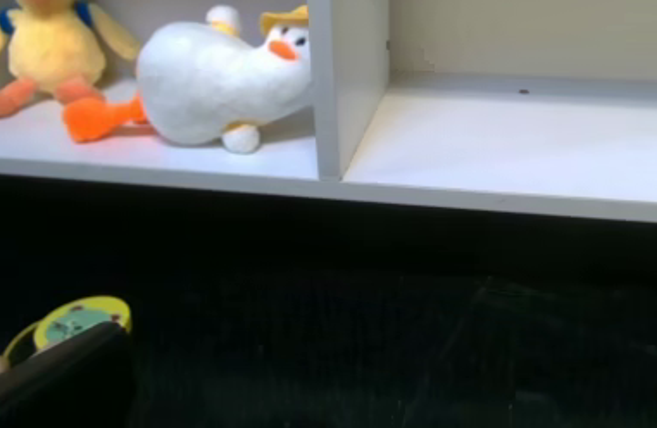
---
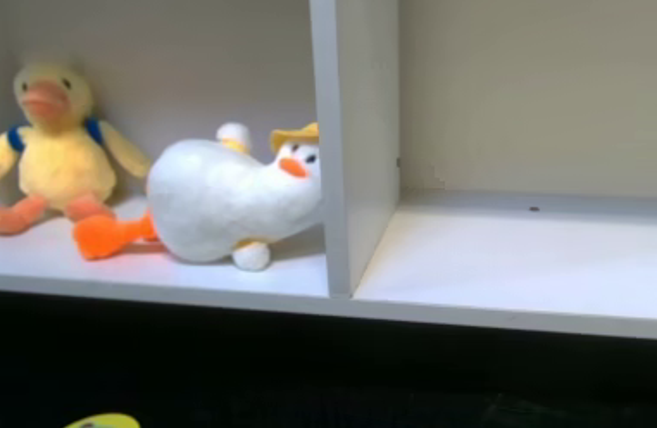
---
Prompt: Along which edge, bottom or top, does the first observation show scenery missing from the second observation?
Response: Bottom.

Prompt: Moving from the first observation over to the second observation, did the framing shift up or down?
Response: Up.

